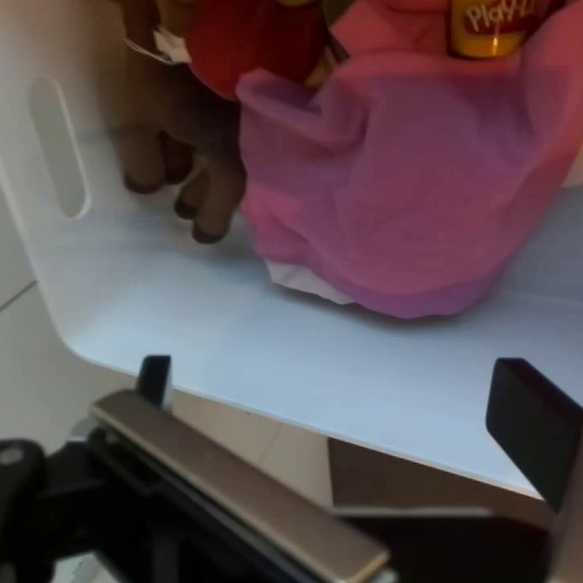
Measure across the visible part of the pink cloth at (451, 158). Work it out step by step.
Physical size ~ 18.9 cm
Opposite edges: (244, 158), (572, 158)
Size in the image = 572 - 244 = 328 px
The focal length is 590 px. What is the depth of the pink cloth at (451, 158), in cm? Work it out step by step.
Distance = focal length * physical size / size in the image = 590 * 18.9 / 328 = 34.0 cm
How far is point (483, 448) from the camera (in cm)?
33.1
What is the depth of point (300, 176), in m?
0.374
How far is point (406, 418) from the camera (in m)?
0.358
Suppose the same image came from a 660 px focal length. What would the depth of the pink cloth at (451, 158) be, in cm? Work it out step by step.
Distance = focal length * physical size / size in the image = 660 * 18.9 / 328 = 38.0 cm
